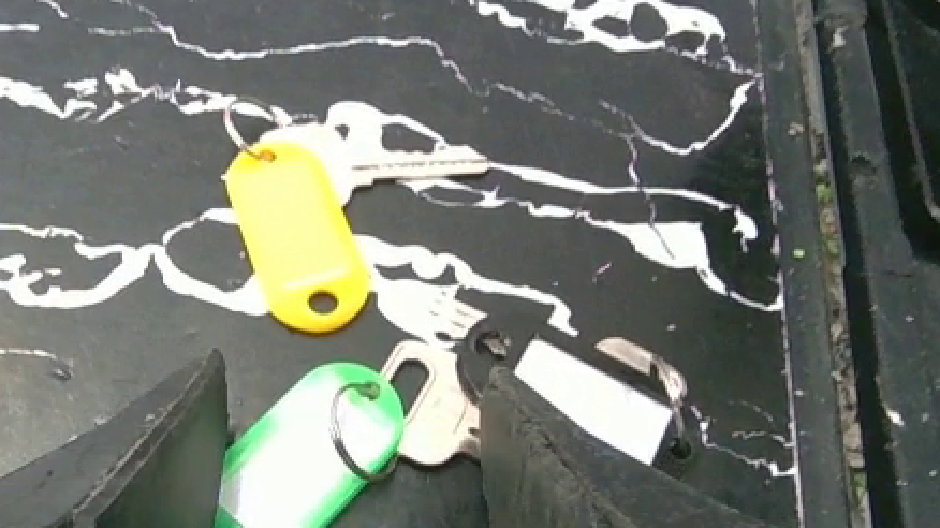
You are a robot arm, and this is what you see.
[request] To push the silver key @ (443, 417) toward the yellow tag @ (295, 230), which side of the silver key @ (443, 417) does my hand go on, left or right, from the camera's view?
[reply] right
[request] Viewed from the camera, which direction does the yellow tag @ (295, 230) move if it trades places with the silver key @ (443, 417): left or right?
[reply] right
